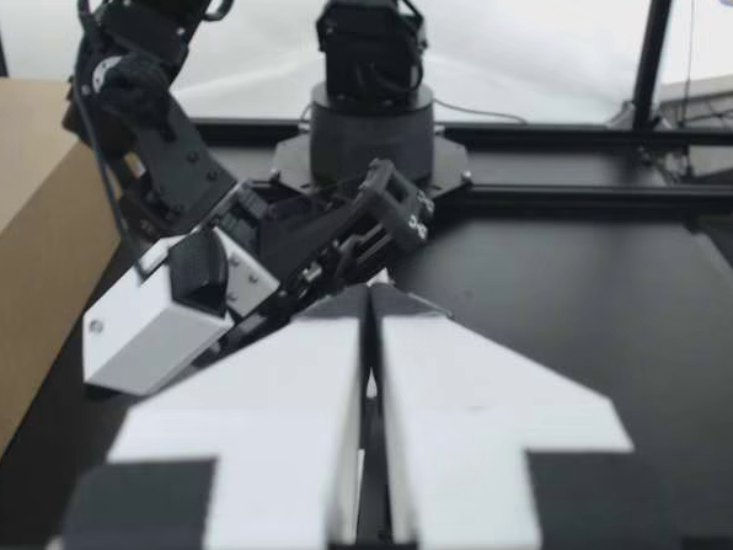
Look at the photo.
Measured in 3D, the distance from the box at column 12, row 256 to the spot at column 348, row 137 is 0.329 m.
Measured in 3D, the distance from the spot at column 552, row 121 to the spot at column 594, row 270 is 0.325 m.
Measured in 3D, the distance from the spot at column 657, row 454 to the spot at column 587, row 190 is 0.338 m.
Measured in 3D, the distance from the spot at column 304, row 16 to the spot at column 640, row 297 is 0.583 m.
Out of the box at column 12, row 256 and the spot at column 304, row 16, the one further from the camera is the spot at column 304, row 16.
